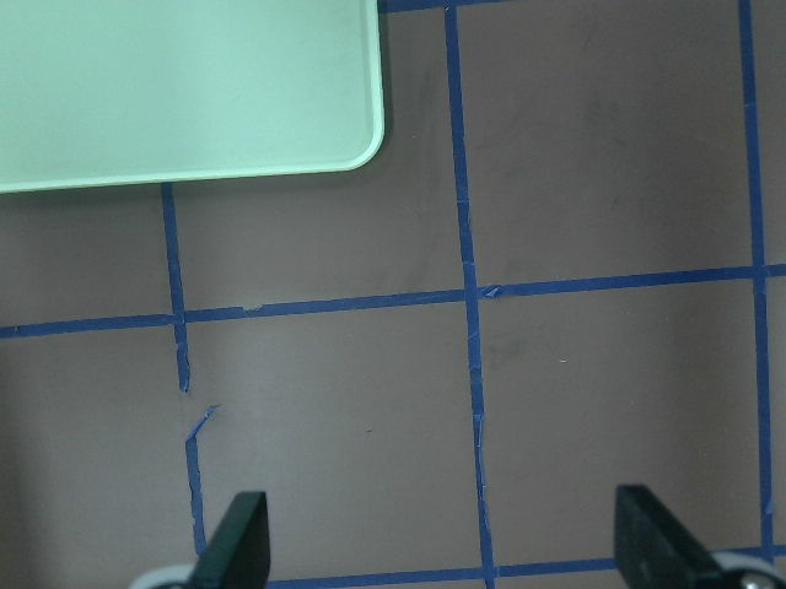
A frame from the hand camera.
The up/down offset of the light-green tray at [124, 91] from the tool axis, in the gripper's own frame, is 0.192m up.
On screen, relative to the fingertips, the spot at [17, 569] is lower.
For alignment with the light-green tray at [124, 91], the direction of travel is left.
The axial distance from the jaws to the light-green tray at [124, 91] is 0.322m.
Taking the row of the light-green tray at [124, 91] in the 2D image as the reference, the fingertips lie below it.
